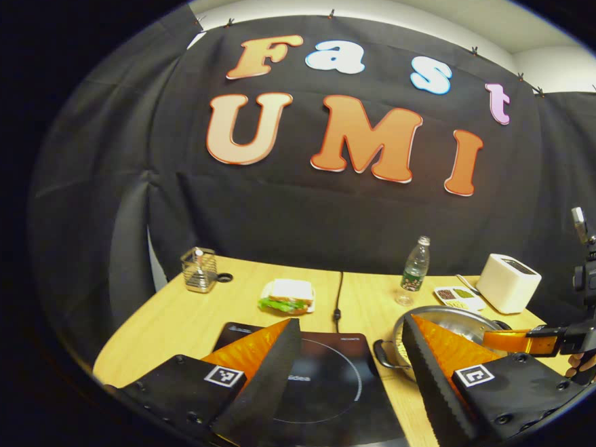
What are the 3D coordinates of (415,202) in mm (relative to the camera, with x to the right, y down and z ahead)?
(436, -93, 724)

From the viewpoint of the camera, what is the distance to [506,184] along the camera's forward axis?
63.9 centimetres

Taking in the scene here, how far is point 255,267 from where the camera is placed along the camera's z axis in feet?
2.30

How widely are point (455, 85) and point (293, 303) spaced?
3.629 ft

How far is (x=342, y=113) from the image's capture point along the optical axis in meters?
0.67

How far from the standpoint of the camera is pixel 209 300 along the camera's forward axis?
1.619 feet

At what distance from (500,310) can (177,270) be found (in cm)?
129.2

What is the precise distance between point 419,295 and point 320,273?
336 millimetres

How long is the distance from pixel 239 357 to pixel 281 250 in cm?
73.9

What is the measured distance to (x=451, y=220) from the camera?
0.73 metres

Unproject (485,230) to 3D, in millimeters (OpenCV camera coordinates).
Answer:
(840, 32, 715)

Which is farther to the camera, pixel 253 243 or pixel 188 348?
pixel 253 243

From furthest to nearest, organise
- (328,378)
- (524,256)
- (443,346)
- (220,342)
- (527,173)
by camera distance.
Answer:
(524,256) → (527,173) → (220,342) → (328,378) → (443,346)

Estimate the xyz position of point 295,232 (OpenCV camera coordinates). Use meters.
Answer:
(-0.011, 0.040, 0.804)

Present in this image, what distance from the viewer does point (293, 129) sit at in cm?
70.6

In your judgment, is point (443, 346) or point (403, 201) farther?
point (403, 201)

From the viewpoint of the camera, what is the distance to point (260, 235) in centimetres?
82.5

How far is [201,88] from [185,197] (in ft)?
1.79

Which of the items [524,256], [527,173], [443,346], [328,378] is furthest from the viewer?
[524,256]

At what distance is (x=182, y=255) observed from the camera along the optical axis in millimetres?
896

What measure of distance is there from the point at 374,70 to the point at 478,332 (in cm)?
102.7

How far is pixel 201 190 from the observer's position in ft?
2.67

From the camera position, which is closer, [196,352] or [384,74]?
[196,352]
